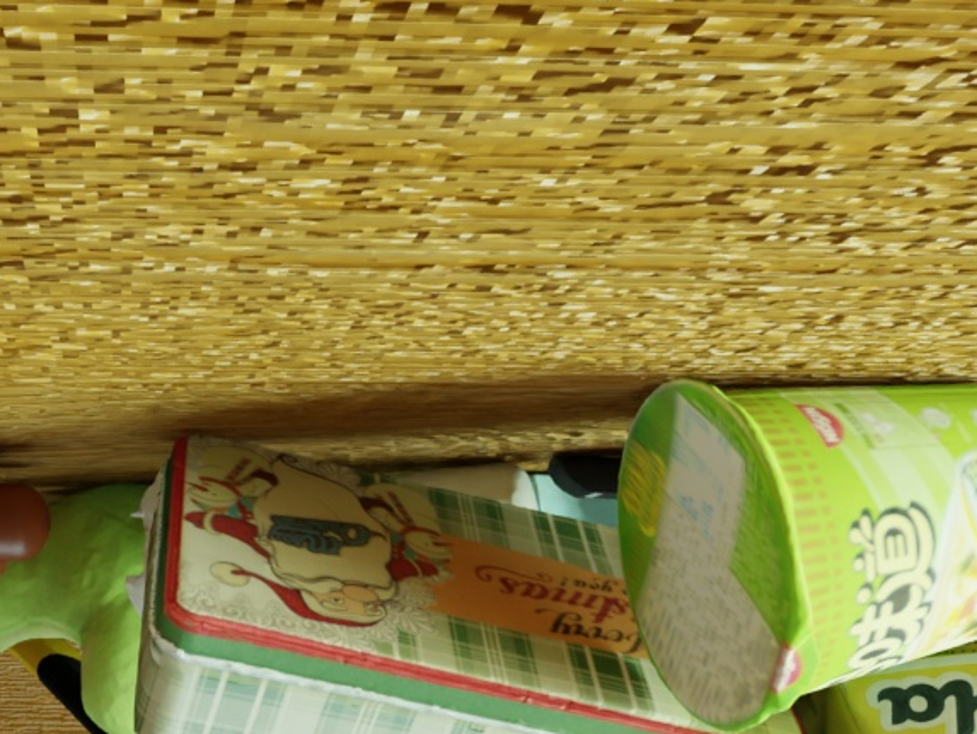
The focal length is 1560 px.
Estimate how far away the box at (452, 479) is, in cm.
60.2
